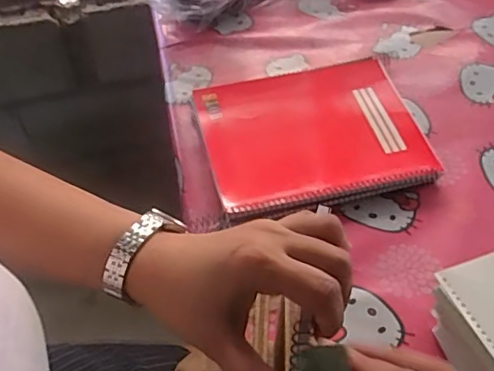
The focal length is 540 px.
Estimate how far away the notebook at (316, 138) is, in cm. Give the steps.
Endpoints: (207, 157), (414, 119)
Physical size ~ 25.6 cm
Apparent size = sqrt((414 - 207)**2 + (157 - 119)**2) = 210 px
Depth = focal length * physical size / apparent size = 540 * 25.6 / 210 = 65.8 cm
